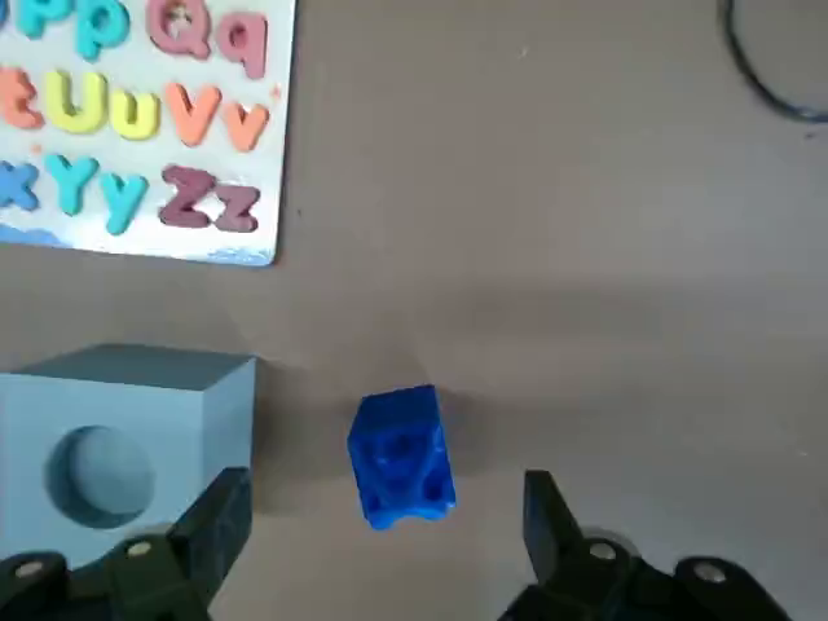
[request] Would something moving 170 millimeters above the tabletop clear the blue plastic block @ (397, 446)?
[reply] Yes
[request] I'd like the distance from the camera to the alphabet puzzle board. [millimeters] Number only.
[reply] 277
